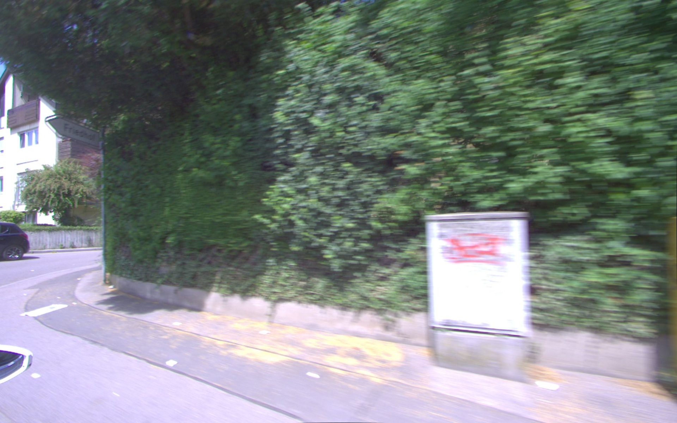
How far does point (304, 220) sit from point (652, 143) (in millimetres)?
3155

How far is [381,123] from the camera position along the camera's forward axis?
3.48 metres

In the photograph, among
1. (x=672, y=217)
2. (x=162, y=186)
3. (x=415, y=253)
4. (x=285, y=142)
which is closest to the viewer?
(x=672, y=217)

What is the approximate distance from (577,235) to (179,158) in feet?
16.3

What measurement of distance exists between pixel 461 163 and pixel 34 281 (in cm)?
1015

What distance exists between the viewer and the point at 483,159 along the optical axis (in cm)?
319

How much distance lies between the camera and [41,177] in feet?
60.8

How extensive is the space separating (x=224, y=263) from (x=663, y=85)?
4.84 meters

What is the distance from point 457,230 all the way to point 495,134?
86 cm

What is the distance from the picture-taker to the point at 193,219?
16.2 feet

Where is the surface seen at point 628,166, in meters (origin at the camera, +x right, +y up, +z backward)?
(2.32, 0.39, -2.78)

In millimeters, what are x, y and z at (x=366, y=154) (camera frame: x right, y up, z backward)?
(285, 629, -3554)

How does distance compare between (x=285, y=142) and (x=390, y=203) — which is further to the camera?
(x=285, y=142)

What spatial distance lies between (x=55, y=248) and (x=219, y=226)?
675 inches

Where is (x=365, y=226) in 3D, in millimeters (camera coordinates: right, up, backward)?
(291, -88, -3753)

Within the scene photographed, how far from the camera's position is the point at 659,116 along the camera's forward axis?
8.47 ft

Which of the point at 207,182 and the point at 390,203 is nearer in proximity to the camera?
the point at 390,203

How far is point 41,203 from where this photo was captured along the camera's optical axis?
18.3 meters

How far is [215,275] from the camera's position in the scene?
193 inches

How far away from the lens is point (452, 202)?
3.39 meters

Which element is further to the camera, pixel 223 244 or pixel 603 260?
pixel 223 244

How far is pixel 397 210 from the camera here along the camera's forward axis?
3.54 meters

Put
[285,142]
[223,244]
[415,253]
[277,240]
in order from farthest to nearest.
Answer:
1. [223,244]
2. [277,240]
3. [285,142]
4. [415,253]
